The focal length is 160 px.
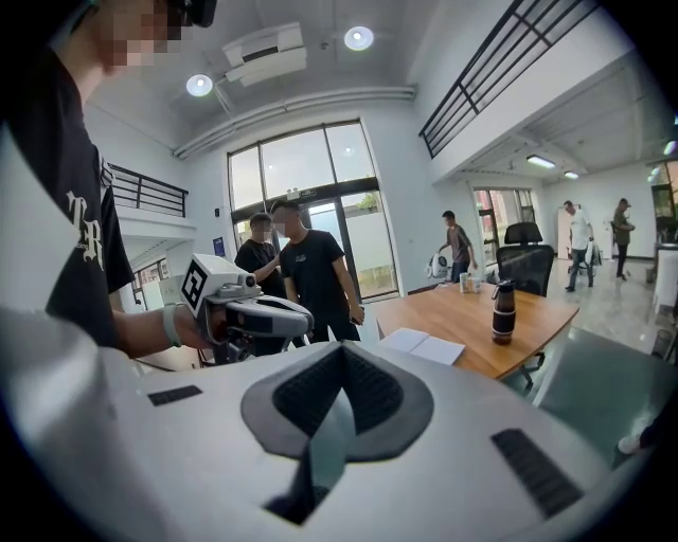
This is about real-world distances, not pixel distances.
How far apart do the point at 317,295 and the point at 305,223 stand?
8.989 feet

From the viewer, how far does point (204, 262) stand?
0.176m

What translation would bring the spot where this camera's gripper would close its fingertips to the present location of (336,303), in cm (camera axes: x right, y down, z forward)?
(-2.2, 22.1, 103.2)

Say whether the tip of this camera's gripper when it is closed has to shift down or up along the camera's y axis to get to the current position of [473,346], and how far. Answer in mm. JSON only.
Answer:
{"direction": "down", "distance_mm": 277}

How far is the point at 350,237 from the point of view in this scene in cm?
358.8

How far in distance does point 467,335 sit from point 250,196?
448.7 cm

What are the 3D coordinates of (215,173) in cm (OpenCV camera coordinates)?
(-316.3, -234.8, 311.2)

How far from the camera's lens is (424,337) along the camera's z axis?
2.178ft

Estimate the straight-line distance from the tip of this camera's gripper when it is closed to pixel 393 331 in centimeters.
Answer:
82.0

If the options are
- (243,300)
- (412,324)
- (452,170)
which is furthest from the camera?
(452,170)

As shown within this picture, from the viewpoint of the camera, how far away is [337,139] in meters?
3.379

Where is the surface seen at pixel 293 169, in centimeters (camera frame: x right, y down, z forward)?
(-110.8, -228.8, 341.8)

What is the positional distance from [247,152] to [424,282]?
17.935 ft

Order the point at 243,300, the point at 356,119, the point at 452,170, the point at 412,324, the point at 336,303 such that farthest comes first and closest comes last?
the point at 356,119, the point at 452,170, the point at 336,303, the point at 412,324, the point at 243,300

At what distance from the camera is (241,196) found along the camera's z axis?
346.5cm

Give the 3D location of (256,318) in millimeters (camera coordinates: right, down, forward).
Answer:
(-93, 59, 163)

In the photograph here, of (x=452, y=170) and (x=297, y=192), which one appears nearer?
(x=452, y=170)

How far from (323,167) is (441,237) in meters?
3.145

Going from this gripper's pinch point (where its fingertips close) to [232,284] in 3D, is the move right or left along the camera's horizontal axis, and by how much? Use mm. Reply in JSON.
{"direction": "left", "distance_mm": 144}

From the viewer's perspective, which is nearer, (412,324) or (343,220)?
(412,324)

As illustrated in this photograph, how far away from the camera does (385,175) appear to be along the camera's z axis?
316.0cm

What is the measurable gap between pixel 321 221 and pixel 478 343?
11.345 ft

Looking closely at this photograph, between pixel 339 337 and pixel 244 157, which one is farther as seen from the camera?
pixel 244 157

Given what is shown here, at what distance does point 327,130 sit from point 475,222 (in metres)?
4.347

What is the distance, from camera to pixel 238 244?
353.9cm

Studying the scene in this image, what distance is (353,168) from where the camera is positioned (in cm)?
344.0

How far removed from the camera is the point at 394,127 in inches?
120.23
